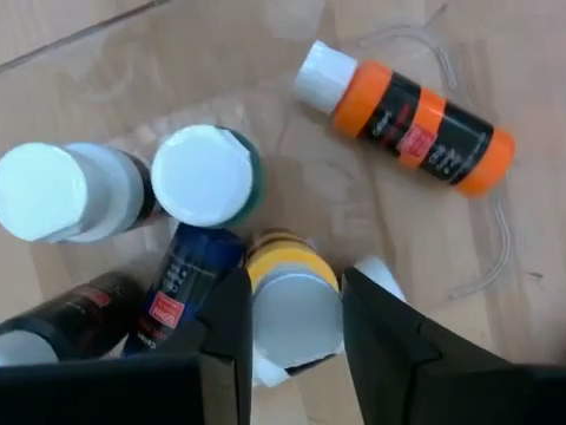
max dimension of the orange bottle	9.5 cm
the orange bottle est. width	2.8 cm
